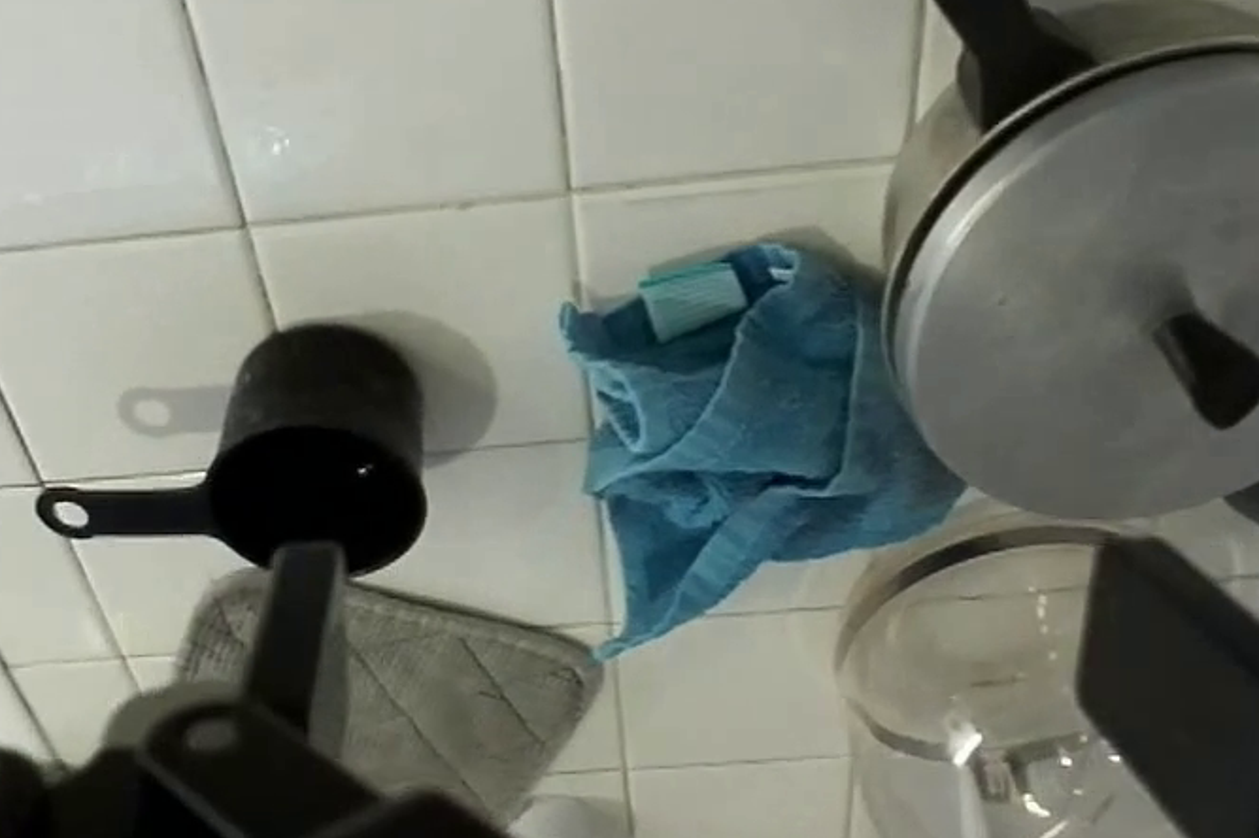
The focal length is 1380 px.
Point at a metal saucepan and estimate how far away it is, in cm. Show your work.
Location: (1173, 182)
Edge pixels: (900, 386), (1152, 1)
Apparent span = sqrt((1152 - 900)^2 + (386 - 1)^2) = 460 px
Real span ≈ 13.0 cm
Depth = focal length * real span / apparent span = 1380 * 13.0 / 460 = 39.0 cm
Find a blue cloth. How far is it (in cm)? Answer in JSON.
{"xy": [761, 461], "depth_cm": 45.8}
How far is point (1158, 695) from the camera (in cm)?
14.3
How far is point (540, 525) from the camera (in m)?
0.567
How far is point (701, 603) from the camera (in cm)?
51.7
